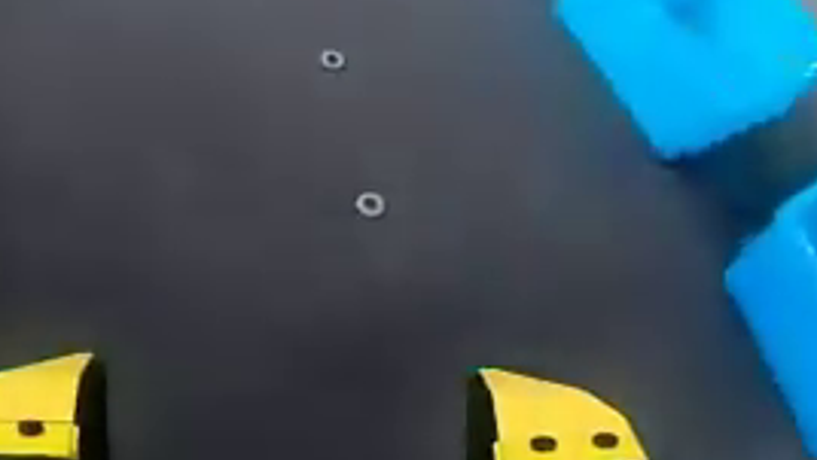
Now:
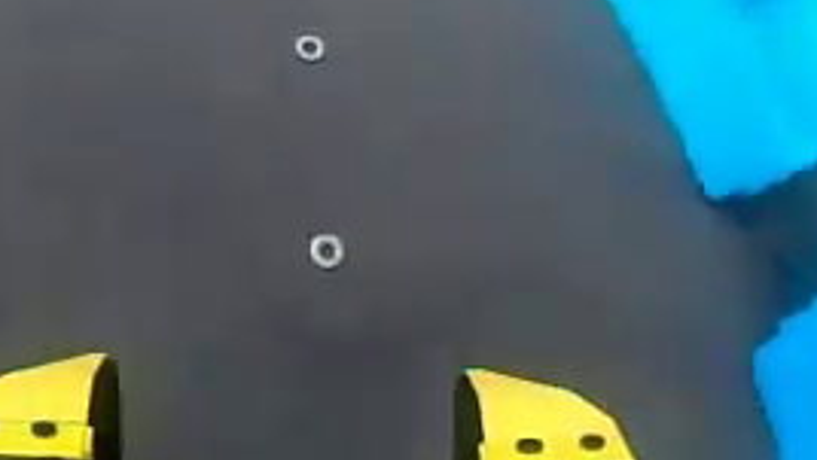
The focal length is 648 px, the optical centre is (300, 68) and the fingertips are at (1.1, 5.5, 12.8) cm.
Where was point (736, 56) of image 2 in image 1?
[672, 47]
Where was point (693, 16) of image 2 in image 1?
[631, 20]
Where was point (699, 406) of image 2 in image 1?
[688, 351]
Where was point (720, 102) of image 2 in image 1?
[662, 85]
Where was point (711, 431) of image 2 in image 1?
[704, 371]
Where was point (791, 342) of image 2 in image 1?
[754, 261]
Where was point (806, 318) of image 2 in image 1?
[763, 239]
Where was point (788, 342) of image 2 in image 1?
[751, 261]
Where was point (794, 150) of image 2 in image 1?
[729, 115]
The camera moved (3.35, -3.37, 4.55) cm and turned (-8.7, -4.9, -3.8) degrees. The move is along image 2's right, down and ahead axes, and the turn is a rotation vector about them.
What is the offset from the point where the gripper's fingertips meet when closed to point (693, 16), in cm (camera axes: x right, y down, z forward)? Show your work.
In image 1: (631, 20)
Lens distortion: large, but it mostly cancels out here
Without the rotation = (631, 20) rotated by (8.7, 4.9, 3.8) degrees = (718, -60)
Disparity in y = -60 - 16 = -76 px
Pixels from centre = -60 - 68 = -128 px
Depth = (focal length * move down - pixels from centre * move ahead) / disparity = (648 * (-3.37) - (-128) * 4.55) / (-76) = (-2183.76 - (-582.4)) / (-76) = -1601.36 / (-76) = 21.1 cm
Right of the camera ~ 14.8 cm
Down from the camera ~ -2.0 cm
Offset = (right, down, depth) - fingertips = (14.8, -2.0, 21.1) - (1.1, 5.5, 12.8) = (13.7, -7.5, 8.3) cm
Between the fingers? no
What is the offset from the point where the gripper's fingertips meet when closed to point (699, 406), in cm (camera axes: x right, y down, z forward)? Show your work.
In image 1: (688, 351)
Lens distortion: too large to triangulate
Depth ~ 17.2 cm
Right of the camera ~ 14.0 cm
Down from the camera ~ 11.9 cm
Offset = (right, down, depth) - fingertips = (14.0, 11.9, 17.2) - (1.1, 5.5, 12.8) = (12.9, 6.4, 4.4) cm
Between the fingers? no
